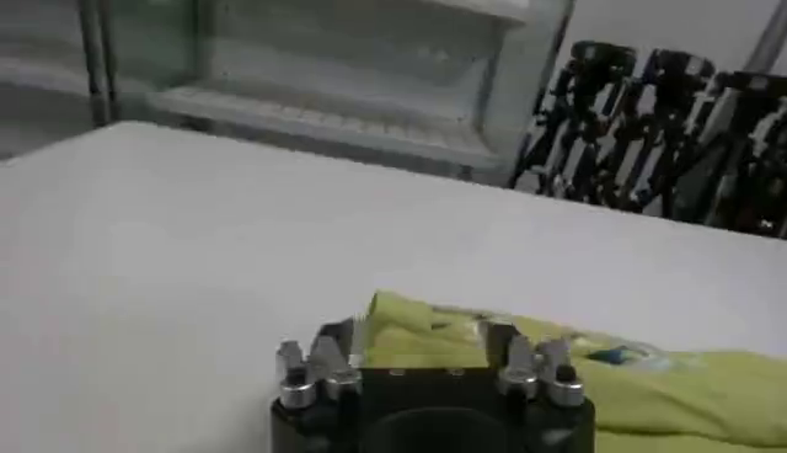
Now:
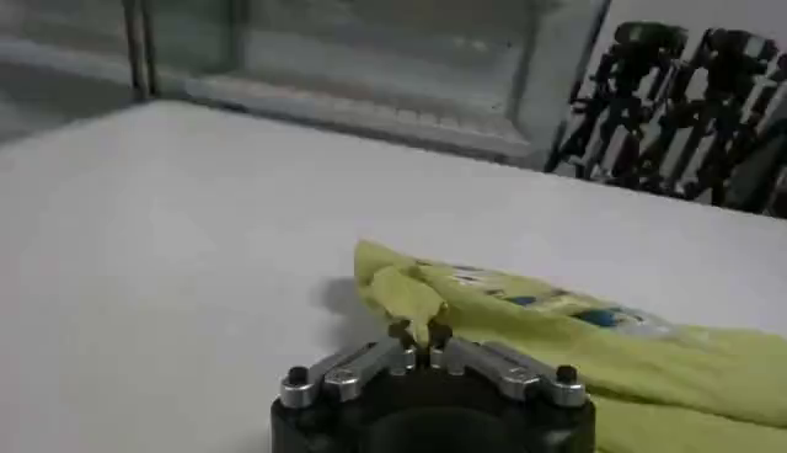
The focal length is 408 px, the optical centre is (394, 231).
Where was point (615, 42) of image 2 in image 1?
[572, 59]
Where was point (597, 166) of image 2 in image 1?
[558, 176]
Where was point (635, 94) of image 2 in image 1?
[591, 108]
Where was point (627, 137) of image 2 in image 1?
[585, 148]
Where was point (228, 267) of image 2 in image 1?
[207, 303]
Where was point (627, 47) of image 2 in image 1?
[583, 64]
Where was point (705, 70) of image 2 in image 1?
[653, 87]
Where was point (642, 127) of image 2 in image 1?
[598, 139]
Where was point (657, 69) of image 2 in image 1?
[611, 85]
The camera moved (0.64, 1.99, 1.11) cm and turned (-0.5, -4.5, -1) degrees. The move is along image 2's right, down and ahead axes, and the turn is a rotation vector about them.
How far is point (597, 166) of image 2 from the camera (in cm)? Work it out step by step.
Same point in image 1: (558, 176)
Lens distortion: small
Corrected for the turn = (558, 176) rotated by (0.5, 4.5, 1) degrees = (598, 174)
Disparity in y = 174 - 166 = 8 px, too small to triangulate
Estimated depth ≈ 113.4 cm
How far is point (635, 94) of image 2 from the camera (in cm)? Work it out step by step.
Same point in image 1: (591, 108)
Lens distortion: small
Corrected for the turn = (591, 108) rotated by (0.5, 4.5, 1) degrees = (635, 103)
Disparity in y = 103 - 94 = 9 px, too small to triangulate
Estimated depth ≈ 106.3 cm
